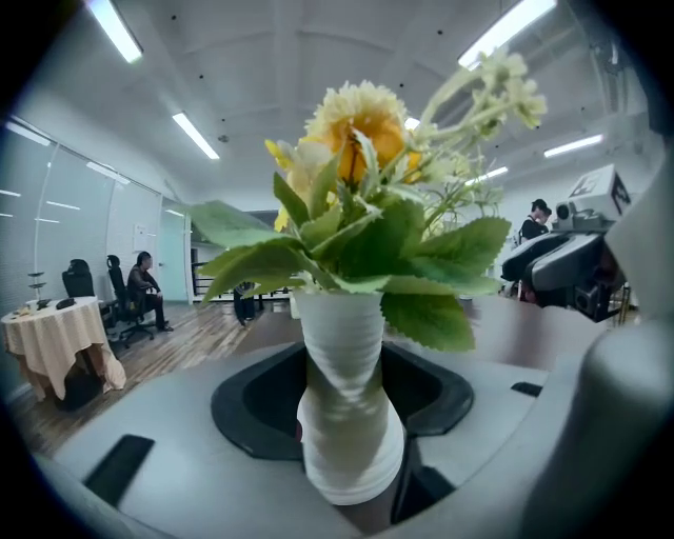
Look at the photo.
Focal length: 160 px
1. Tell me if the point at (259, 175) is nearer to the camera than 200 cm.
Nope
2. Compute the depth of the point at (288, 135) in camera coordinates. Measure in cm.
Around 258.1 cm.
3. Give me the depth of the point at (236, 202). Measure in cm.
The camera is 309.5 cm from the point at (236, 202).
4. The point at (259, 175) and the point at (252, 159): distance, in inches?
~17.3 in
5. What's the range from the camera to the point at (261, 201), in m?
Depth: 3.245 m.
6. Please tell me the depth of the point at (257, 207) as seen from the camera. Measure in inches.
127.2 in, roughly.
